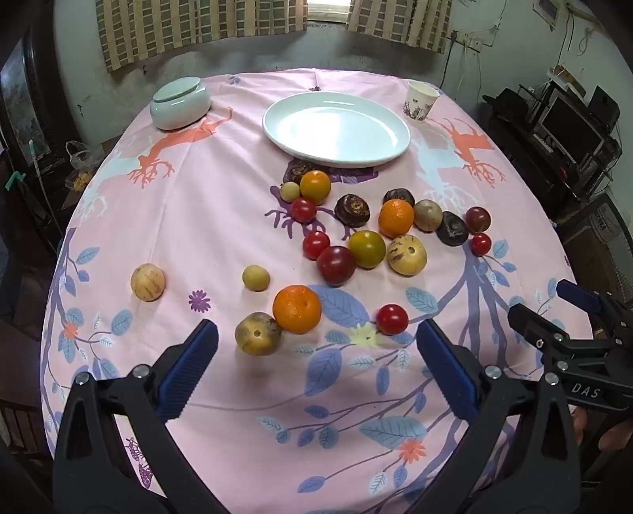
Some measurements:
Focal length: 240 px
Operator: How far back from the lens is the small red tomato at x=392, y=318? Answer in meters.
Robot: 0.220 m.
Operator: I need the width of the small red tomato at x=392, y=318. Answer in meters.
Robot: 0.032 m.
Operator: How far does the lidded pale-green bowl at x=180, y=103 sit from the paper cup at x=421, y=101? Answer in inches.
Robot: 19.3 in.
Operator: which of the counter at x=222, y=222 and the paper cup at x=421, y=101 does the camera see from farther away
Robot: The paper cup.
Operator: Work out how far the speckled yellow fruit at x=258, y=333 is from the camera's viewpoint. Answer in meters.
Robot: 0.205 m.
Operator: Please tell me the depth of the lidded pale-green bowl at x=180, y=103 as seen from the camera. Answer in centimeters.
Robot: 36.0 cm.
